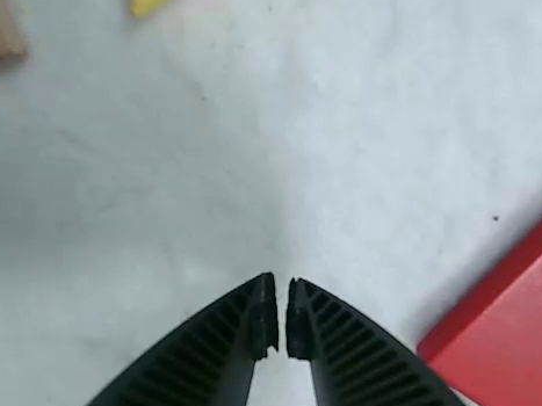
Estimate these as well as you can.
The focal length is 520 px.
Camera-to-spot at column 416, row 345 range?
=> 12.8 cm
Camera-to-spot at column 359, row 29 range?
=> 10.5 cm
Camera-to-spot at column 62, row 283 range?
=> 13.1 cm
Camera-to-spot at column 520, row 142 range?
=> 10.9 cm
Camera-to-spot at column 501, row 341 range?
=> 11.7 cm
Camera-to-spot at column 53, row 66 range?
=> 11.3 cm
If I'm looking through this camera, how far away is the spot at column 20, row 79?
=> 11.5 cm
